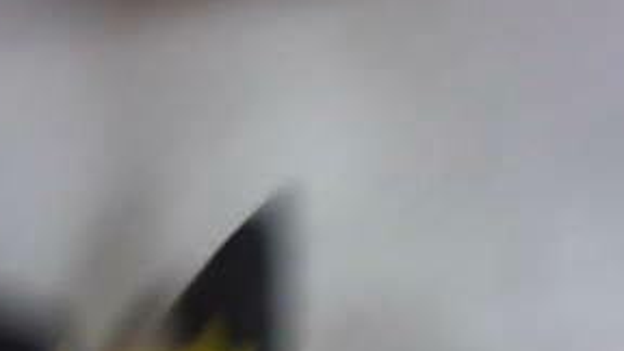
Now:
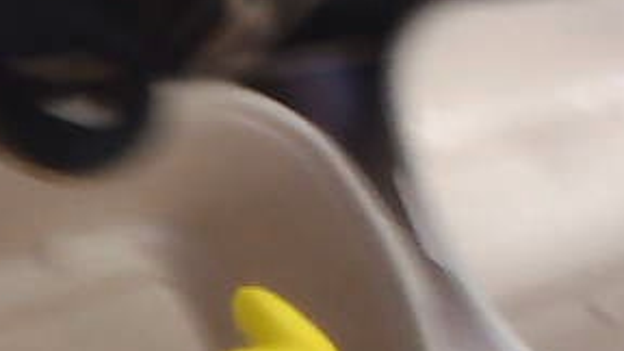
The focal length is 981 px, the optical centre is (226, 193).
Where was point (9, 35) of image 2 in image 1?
out of view
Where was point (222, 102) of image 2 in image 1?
out of view
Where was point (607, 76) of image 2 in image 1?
out of view
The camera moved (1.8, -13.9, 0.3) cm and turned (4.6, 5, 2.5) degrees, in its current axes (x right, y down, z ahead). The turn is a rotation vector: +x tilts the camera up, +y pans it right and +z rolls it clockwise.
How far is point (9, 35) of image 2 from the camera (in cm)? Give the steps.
In image 1: out of view, so can't triangulate
Estimated depth ≈ 16.9 cm
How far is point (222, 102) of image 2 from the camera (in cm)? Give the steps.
In image 1: out of view, so can't triangulate
Estimated depth ≈ 21.5 cm
